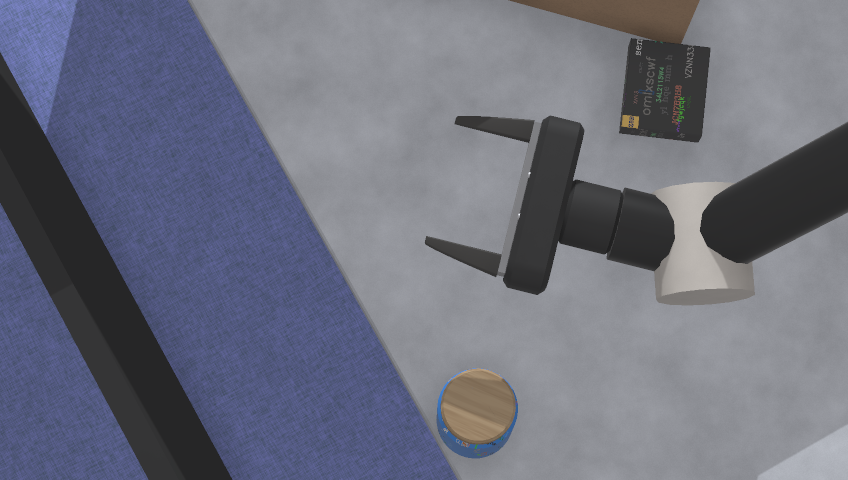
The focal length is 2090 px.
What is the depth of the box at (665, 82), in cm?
184.8
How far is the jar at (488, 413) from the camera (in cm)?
167.2
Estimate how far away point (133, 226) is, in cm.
255.0
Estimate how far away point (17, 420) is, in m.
2.505
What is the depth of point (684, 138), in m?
1.821
